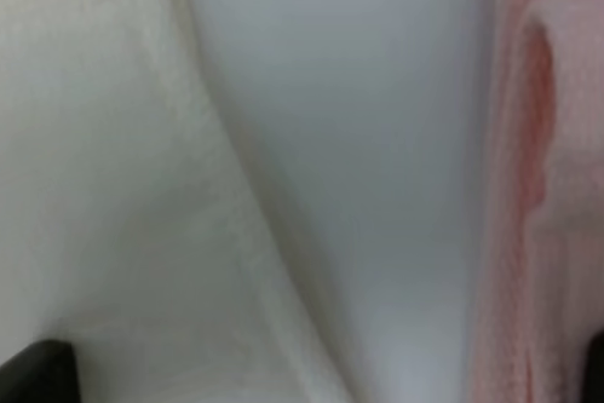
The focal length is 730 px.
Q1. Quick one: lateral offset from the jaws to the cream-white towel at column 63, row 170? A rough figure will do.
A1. 4 centimeters left

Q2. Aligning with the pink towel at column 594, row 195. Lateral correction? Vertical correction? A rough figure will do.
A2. 4 centimeters right, 3 centimeters up

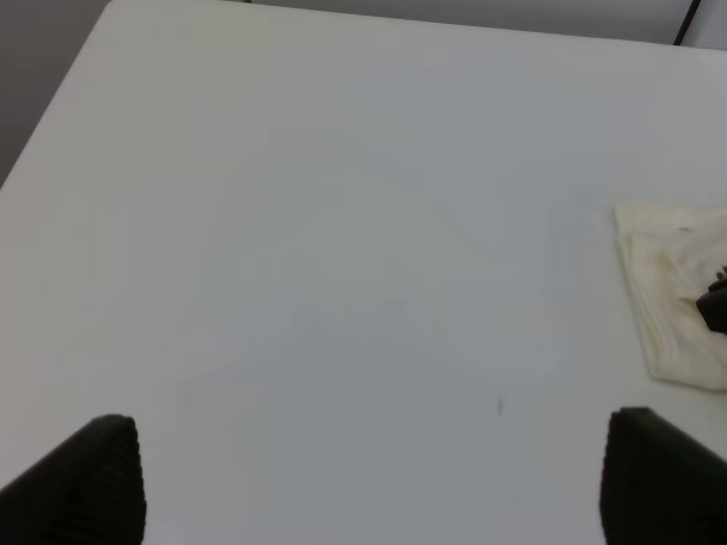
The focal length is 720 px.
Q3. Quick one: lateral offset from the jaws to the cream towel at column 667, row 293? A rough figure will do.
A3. 19 centimeters right

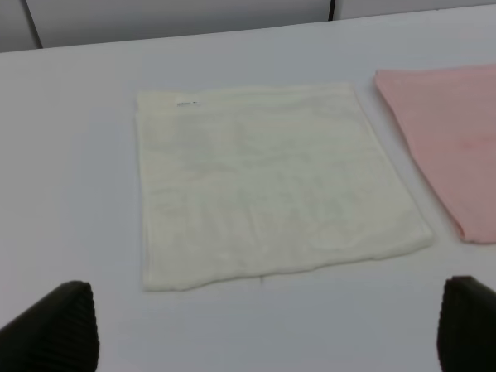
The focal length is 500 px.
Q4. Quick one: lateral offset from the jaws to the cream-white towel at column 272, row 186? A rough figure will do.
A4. 2 centimeters right

